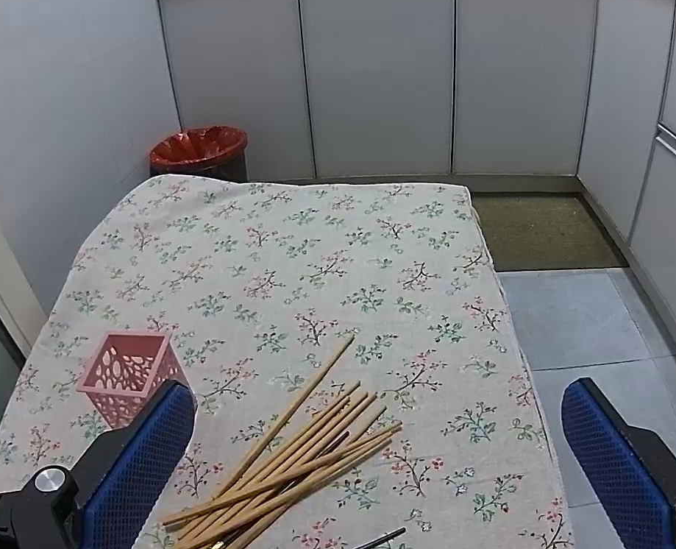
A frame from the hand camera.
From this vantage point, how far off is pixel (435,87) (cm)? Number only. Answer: 113.2
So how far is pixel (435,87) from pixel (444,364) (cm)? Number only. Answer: 91.0
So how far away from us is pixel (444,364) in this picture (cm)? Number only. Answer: 46.3
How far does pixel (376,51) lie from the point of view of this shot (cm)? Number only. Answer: 108.3
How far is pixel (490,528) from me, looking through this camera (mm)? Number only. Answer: 312
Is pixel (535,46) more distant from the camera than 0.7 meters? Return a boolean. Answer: True
